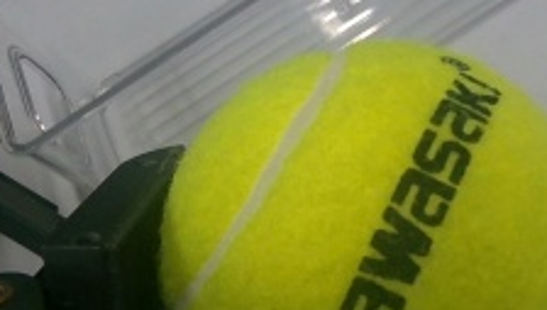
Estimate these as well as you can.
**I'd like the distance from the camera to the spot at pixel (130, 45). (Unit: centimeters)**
around 29 cm

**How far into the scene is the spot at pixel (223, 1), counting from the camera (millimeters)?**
around 282 mm

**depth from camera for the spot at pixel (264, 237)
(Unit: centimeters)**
around 7 cm

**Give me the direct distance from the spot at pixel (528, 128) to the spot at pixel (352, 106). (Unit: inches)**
around 1 in

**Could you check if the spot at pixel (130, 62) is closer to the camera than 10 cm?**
no

